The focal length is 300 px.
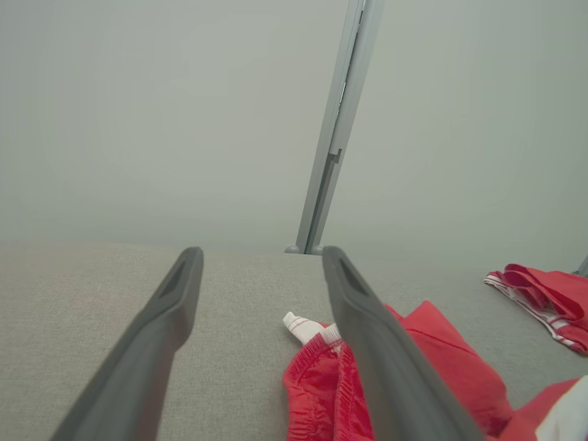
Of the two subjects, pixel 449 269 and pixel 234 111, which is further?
pixel 234 111

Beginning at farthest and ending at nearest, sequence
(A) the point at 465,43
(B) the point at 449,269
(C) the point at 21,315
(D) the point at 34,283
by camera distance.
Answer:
1. (A) the point at 465,43
2. (B) the point at 449,269
3. (D) the point at 34,283
4. (C) the point at 21,315

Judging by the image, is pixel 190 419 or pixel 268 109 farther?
pixel 268 109

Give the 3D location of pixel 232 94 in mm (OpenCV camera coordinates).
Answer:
(-129, -262, 628)

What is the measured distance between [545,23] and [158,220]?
3.301ft

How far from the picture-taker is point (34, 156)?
1.888ft

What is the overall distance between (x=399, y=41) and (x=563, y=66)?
0.450 meters

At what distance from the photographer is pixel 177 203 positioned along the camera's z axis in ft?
2.258

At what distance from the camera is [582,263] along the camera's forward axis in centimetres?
109.2

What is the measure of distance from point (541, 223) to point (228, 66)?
1017 millimetres

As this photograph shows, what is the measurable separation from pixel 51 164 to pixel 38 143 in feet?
0.151

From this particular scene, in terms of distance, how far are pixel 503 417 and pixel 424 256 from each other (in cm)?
77.4

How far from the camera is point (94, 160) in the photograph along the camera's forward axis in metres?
0.608

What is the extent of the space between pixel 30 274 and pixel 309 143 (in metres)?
0.573

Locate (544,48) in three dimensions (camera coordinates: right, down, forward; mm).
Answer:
(591, -407, 746)

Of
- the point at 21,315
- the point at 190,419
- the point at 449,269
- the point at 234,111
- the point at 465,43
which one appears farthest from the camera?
the point at 465,43

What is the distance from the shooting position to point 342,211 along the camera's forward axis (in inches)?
31.78

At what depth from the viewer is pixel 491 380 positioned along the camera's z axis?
19.2cm

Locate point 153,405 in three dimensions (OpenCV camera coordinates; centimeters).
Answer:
(-2.9, 3.9, 5.8)

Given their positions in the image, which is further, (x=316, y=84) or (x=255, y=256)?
(x=316, y=84)

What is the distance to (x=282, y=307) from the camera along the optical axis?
332 millimetres

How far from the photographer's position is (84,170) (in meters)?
0.611

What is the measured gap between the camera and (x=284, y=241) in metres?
0.796
